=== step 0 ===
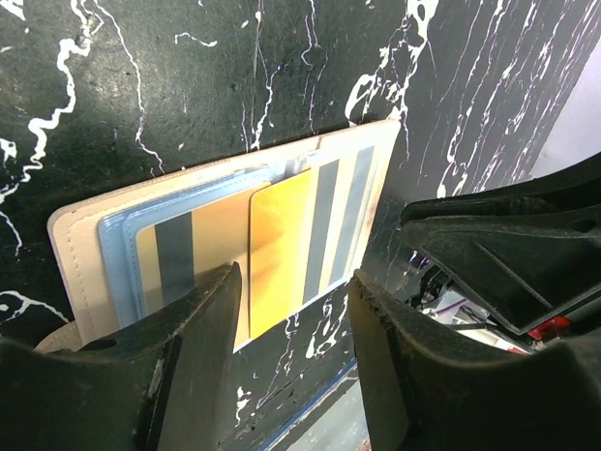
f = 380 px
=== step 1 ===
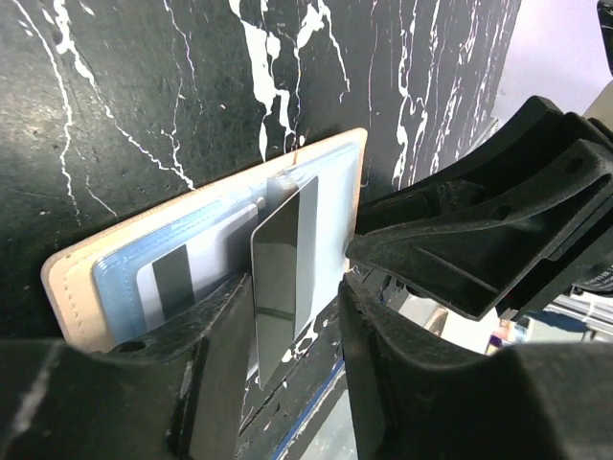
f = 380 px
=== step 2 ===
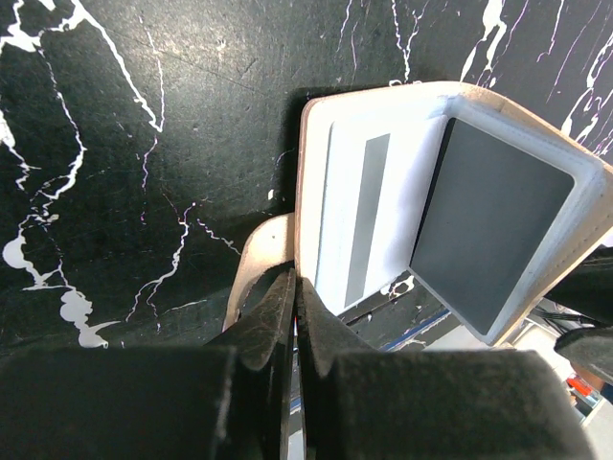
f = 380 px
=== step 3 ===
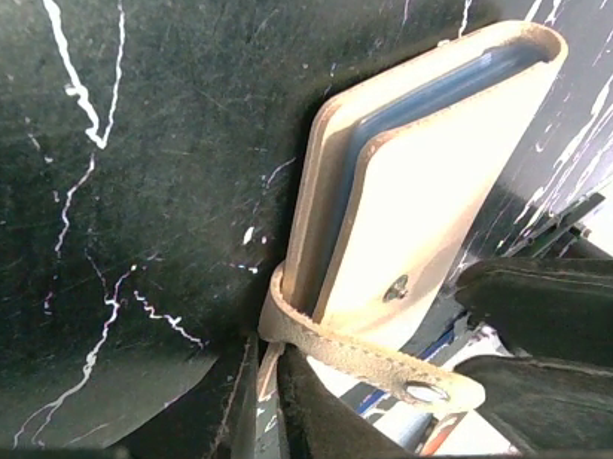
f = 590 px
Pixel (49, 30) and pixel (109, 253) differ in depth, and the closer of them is pixel (49, 30).
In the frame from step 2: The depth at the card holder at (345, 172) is 14cm.
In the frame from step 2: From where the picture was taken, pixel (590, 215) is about 13cm away.
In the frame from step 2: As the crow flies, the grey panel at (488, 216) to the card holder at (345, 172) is 7cm.
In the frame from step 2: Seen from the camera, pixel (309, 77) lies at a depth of 11cm.
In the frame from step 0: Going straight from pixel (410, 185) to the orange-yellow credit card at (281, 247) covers 13cm.
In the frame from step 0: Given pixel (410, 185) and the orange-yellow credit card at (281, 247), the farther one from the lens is pixel (410, 185).
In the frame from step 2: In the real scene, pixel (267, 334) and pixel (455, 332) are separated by 40cm, point to point.
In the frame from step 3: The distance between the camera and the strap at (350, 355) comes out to 13cm.
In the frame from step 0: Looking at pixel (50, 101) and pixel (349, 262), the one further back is pixel (349, 262).
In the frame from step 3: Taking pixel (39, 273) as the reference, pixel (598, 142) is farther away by 28cm.
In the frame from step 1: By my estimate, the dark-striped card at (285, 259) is 16cm from the camera.
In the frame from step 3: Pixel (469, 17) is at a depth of 13cm.
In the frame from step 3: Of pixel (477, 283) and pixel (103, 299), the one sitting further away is pixel (477, 283).
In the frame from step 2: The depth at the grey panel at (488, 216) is 16cm.
